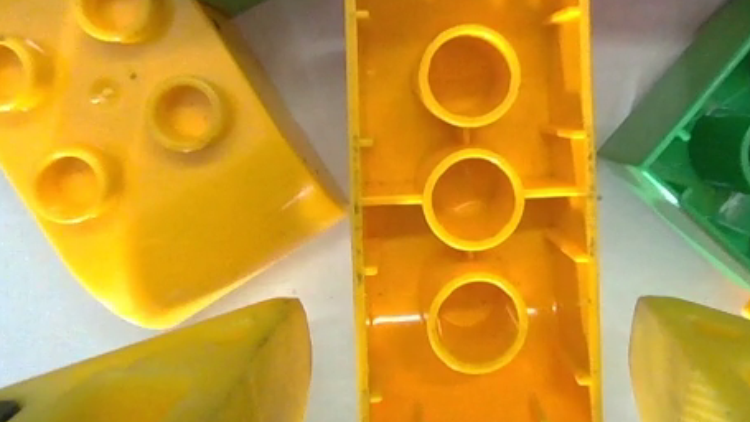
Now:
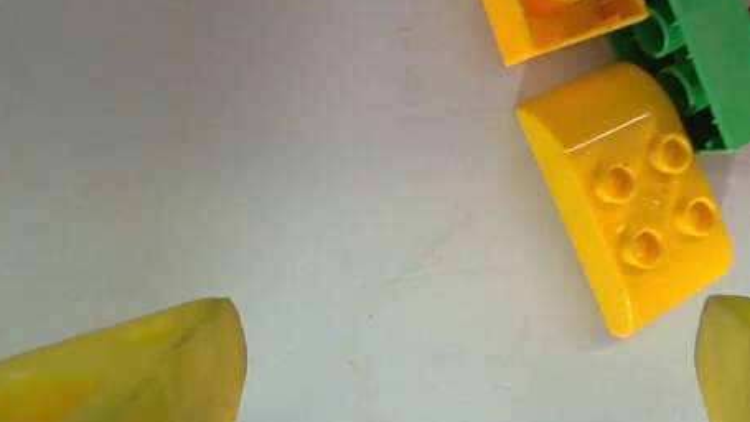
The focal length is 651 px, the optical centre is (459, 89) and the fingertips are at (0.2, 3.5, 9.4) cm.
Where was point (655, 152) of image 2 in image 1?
[78, 8]
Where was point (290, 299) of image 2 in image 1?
out of view
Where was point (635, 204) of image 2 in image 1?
[66, 108]
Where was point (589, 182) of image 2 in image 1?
out of view
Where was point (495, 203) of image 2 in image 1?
out of view
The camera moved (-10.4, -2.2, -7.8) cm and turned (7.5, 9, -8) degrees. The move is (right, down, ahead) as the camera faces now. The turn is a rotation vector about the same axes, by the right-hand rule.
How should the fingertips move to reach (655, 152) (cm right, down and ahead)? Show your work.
In image 1: (78, 8)
Lens distortion: small
Without the rotation = (78, 8) rotated by (-7.5, -9, 8) degrees = (-56, 24)
Parallax in x = -56 - 655 = -711 px
Pixels from centre = -56 - 459 = -515 px
Depth = (focal length * move right - pixels from centre * move ahead) / parallax = (651 * (-10.4) - (-515) * (-7.8)) / (-711) = (-6770.4 - 4017) / (-711) = -10787.4 / (-711) = 15.2 cm
Right of the camera = (x - centre x) * depth / focal length = (655 - 459) * 15.2 / 651 = 4.6 cm
Down from the camera = (y - centre y) * depth / focal length = (152 - 89) * 15.2 / 651 = 1.5 cm
From the fingertips = (right, down, depth) - fingertips = (4.6, 1.5, 15.2) - (0.2, 3.5, 9.4) = (4.4, -2.0, 5.8) cm
Between the fingers? no
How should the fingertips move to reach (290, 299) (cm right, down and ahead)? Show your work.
In image 1: out of view, so can't triangulate
Depth by eye: about 14.6 cm
Right of the camera = (x - centre x) * depth / focal length = (290 - 459) * 14.6 / 651 = -3.8 cm
Down from the camera = (y - centre y) * depth / focal length = (299 - 89) * 14.6 / 651 = 4.7 cm
From the fingertips = (right, down, depth) - fingertips = (-3.8, 4.7, 14.6) - (0.2, 3.5, 9.4) = (-4.0, 1.2, 5.2) cm
Between the fingers? no
